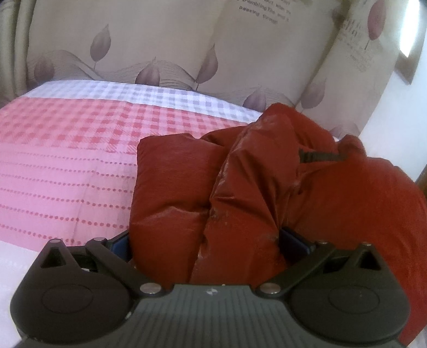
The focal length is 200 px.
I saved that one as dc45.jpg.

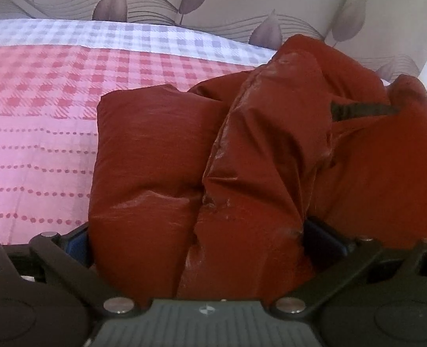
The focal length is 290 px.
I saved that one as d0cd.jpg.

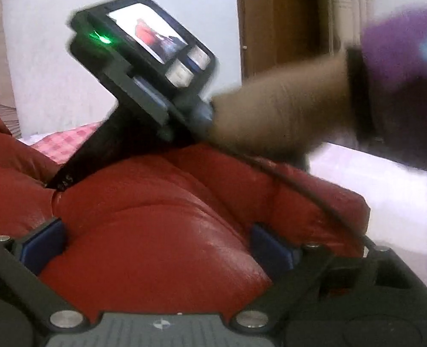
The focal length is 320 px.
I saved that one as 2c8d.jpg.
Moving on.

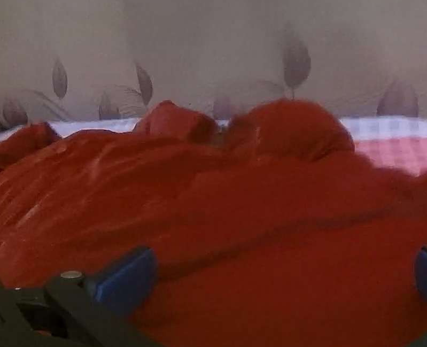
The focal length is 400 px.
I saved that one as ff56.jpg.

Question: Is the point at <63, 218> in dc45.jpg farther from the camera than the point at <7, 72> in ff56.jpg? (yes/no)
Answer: No.

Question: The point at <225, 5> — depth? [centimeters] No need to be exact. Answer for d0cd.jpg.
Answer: Roughly 38 cm.

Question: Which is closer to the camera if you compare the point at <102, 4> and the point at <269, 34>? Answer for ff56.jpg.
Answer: The point at <269, 34>.

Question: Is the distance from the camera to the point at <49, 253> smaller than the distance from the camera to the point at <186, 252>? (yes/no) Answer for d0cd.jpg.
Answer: Yes.

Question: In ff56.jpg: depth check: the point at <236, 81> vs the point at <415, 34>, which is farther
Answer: The point at <236, 81>.

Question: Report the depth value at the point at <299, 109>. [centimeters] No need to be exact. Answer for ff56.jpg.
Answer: Roughly 38 cm.

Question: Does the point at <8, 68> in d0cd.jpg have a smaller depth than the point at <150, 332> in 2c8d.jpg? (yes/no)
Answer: No.

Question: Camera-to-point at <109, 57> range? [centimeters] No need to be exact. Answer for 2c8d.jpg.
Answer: Roughly 14 cm.

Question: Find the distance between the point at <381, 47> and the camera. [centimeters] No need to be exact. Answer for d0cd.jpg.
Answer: Roughly 43 cm.

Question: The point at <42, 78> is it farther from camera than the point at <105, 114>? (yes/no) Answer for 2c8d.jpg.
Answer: No.

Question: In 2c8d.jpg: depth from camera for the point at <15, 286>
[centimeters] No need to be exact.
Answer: Roughly 6 cm.

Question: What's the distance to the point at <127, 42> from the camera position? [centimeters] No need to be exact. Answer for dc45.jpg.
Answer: Roughly 35 cm.

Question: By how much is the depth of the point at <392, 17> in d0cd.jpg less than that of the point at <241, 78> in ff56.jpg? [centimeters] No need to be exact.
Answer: 18 cm.

